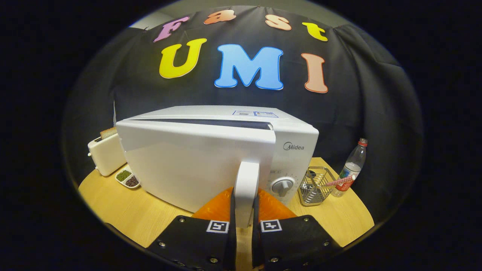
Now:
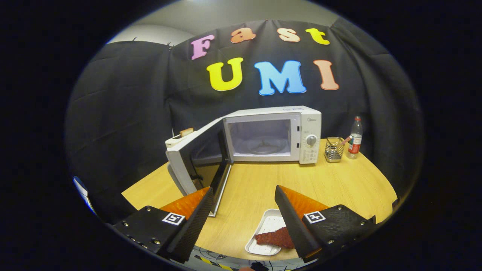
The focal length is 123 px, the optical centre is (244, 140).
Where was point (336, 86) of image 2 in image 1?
[324, 89]
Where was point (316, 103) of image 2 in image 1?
[294, 106]
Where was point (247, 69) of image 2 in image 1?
[208, 52]
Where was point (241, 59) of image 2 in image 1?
[204, 40]
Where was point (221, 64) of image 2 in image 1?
[179, 45]
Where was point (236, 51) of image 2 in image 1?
[204, 32]
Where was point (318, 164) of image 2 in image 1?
hidden
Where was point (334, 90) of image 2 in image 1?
[320, 93]
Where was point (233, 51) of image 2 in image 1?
[200, 32]
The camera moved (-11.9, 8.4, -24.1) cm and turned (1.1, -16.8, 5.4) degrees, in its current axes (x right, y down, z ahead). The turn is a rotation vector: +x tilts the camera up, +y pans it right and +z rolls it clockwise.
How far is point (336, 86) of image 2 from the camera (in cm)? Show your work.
Same point in image 1: (324, 89)
Lens distortion: too large to triangulate
Depth by eye ~ 62.3 cm
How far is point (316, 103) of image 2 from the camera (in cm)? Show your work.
Same point in image 1: (294, 106)
Lens distortion: too large to triangulate
Depth by eye ~ 71.9 cm
